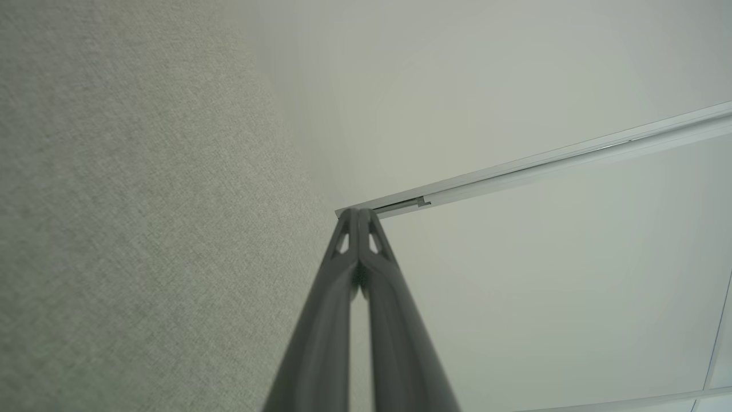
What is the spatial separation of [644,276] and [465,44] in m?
0.732

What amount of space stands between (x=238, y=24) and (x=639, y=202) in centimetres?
87.0

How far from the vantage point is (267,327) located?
22.4 centimetres

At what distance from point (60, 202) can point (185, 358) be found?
10.5 centimetres

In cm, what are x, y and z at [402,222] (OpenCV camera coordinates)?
(10.5, 7.1, 78.3)

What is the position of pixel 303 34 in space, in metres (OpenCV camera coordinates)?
(-0.133, -0.355, 0.607)

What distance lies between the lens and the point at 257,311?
8.65 inches

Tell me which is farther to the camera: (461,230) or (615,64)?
(461,230)

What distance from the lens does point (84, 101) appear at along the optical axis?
0.145 meters

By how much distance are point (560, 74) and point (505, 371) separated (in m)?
0.851

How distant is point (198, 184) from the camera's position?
0.202 m

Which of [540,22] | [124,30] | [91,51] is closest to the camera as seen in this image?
[91,51]

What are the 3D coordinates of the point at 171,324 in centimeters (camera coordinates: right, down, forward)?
(-11.1, 7.4, 15.7)

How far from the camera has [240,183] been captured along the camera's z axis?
0.798 feet

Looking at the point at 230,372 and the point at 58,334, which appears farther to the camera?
the point at 230,372

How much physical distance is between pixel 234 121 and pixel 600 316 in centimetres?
100.1

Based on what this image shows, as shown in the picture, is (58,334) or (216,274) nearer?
(58,334)

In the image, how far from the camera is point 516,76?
0.592 m

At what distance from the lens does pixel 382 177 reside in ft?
2.387

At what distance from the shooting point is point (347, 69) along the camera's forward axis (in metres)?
0.627

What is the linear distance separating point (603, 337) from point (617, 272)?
0.746 ft

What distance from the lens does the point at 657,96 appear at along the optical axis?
21.82 inches

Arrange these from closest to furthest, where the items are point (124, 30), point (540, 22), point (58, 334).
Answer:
1. point (58, 334)
2. point (124, 30)
3. point (540, 22)
